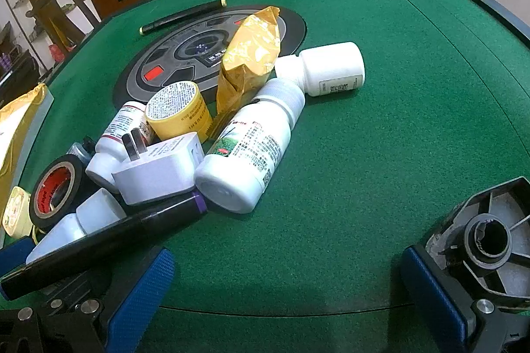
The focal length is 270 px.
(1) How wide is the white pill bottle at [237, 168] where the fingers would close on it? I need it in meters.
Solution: Around 0.031 m
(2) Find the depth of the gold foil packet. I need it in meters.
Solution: Around 0.130 m
